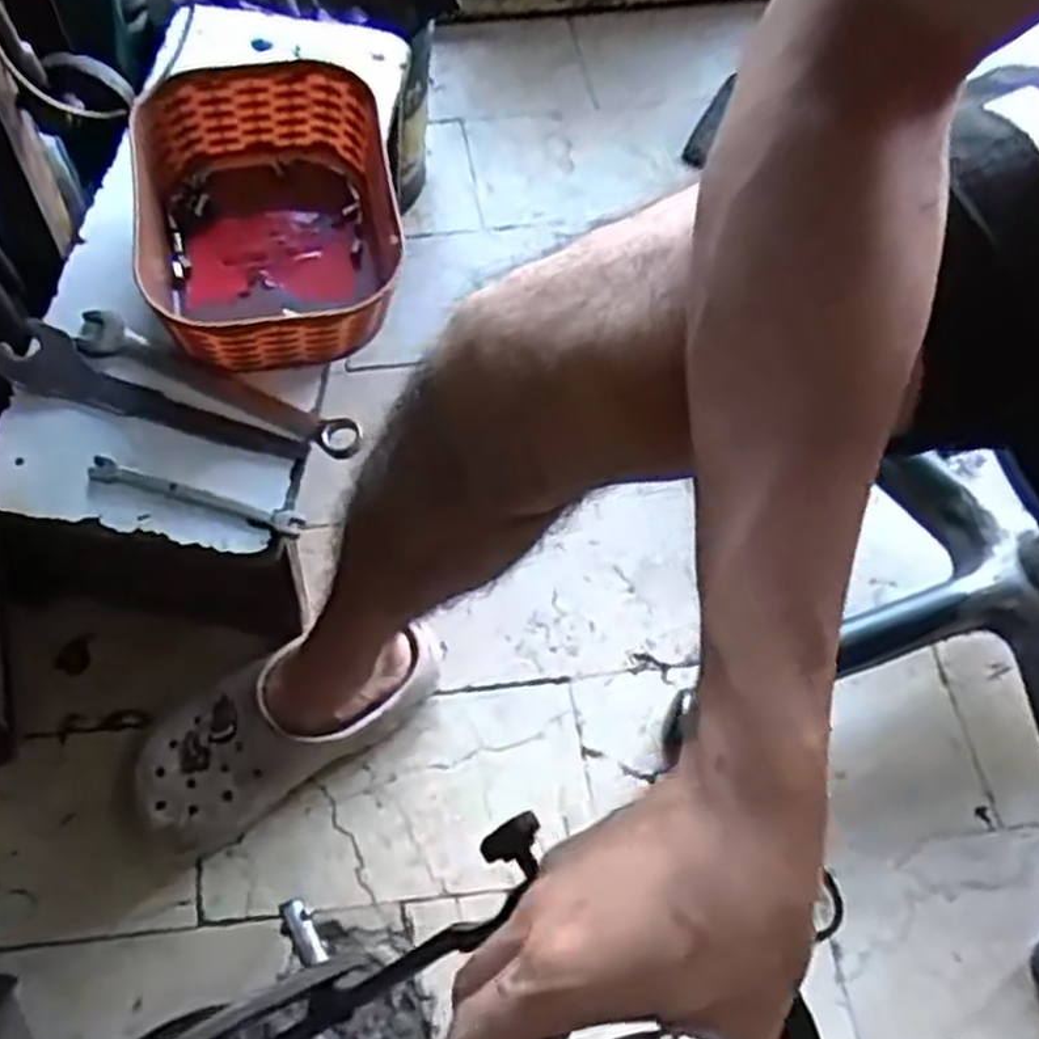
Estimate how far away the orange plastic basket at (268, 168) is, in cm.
64.1
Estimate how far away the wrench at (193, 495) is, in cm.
58.9
